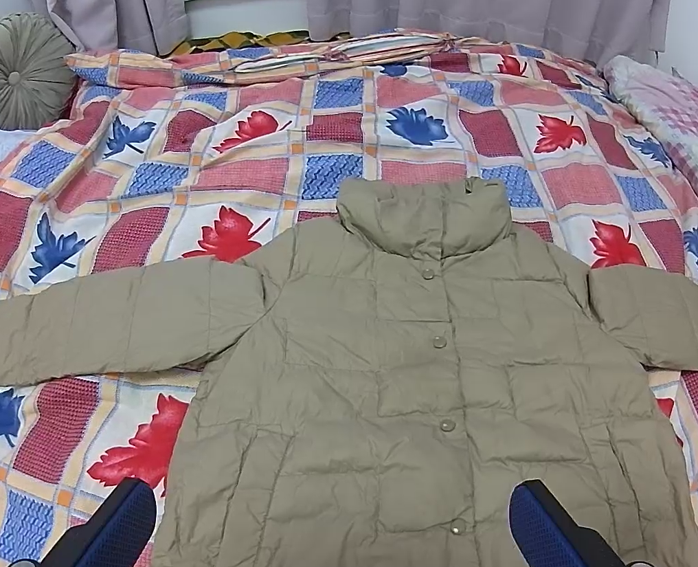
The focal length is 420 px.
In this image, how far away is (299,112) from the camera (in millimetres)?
764

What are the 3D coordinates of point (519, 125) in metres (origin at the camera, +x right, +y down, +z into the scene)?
(0.337, -0.326, 0.758)

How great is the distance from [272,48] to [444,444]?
0.91 metres

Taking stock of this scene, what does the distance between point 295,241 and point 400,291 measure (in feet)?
0.49

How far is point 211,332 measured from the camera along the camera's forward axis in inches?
18.07

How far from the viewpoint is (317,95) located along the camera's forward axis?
31.38 inches

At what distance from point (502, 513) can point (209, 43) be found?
4.267ft

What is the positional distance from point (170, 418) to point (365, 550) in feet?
0.84

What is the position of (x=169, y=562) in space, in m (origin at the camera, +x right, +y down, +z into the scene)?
(-0.164, 0.247, 0.296)

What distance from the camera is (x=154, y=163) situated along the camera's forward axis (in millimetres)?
666

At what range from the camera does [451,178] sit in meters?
0.68

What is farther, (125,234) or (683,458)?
(125,234)

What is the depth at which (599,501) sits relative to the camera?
1.075 ft

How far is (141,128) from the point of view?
0.73 metres

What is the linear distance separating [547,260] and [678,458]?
308 mm

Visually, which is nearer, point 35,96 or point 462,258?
point 462,258

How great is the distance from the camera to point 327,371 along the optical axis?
439 mm

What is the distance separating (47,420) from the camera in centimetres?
40.7

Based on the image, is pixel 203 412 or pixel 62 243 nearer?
pixel 203 412

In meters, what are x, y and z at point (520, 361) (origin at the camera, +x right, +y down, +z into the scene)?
(0.196, 0.082, 0.447)

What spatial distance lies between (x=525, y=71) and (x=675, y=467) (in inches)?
36.16

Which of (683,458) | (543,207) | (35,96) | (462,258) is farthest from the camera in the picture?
(35,96)

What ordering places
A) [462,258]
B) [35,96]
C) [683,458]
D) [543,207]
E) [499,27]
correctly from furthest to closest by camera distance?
[499,27] → [35,96] → [543,207] → [462,258] → [683,458]
